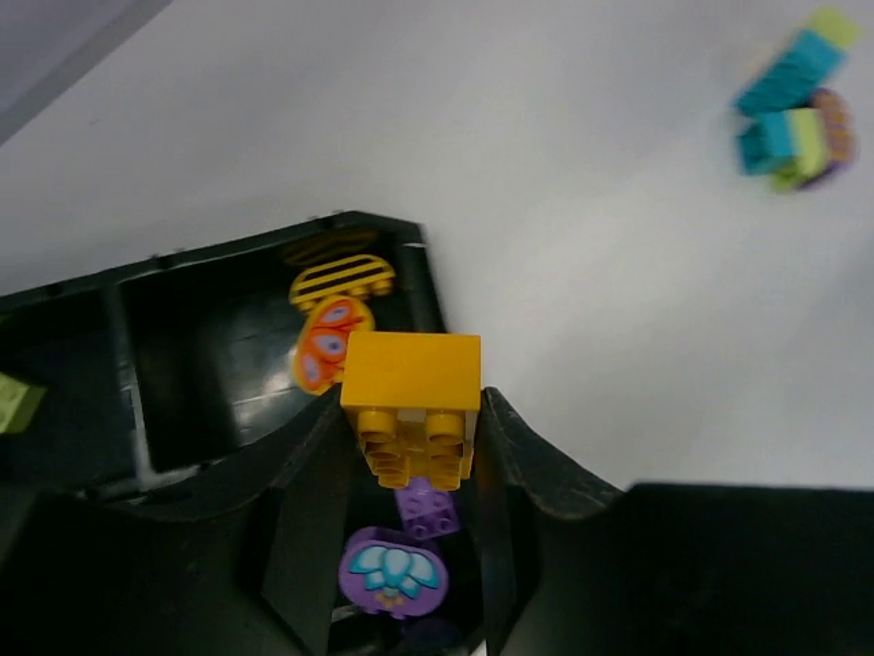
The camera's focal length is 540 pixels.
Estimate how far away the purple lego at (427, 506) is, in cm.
33.2
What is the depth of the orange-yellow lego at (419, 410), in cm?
11.9
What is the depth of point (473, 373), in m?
0.119
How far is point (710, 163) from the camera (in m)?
0.384
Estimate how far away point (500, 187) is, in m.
0.378
